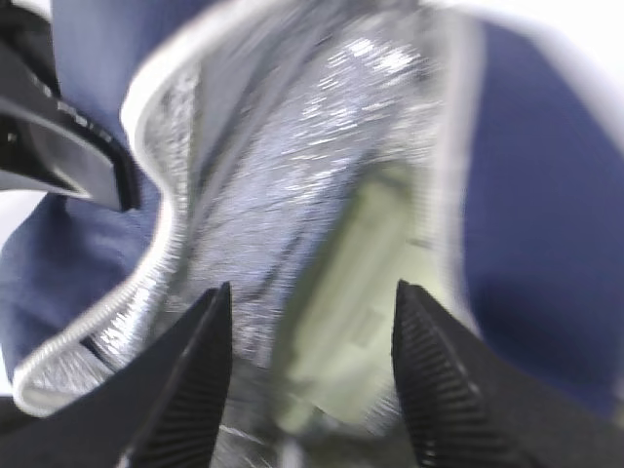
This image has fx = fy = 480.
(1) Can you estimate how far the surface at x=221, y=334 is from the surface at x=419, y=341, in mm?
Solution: The straight-line distance between the surface at x=419, y=341 and the surface at x=221, y=334 is 44 mm.
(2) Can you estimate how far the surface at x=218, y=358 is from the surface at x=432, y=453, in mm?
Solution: The straight-line distance between the surface at x=432, y=453 and the surface at x=218, y=358 is 48 mm.
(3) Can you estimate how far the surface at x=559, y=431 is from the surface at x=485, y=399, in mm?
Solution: The straight-line distance between the surface at x=485, y=399 and the surface at x=559, y=431 is 11 mm.
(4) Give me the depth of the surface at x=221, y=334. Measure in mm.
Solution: The range from the camera to the surface at x=221, y=334 is 109 mm.
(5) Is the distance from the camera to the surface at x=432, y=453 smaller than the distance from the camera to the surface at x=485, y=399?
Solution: no
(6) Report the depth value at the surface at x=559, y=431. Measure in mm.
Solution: The estimated depth of the surface at x=559, y=431 from the camera is 63 mm.
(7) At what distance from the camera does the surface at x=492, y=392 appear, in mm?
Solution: The surface at x=492, y=392 has a depth from the camera of 73 mm.
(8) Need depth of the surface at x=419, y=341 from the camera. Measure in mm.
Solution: The scene depth at the surface at x=419, y=341 is 98 mm.
